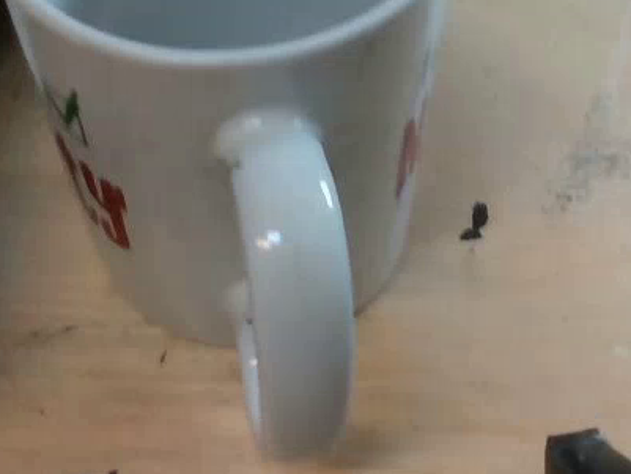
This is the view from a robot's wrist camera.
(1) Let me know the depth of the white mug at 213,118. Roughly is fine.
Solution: That's 16 cm.
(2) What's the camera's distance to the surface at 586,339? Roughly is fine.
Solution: Approximately 23 cm.
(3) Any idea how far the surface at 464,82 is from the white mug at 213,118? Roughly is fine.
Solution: Around 14 cm, point to point.
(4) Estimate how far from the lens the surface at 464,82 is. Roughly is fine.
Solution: That's 28 cm.
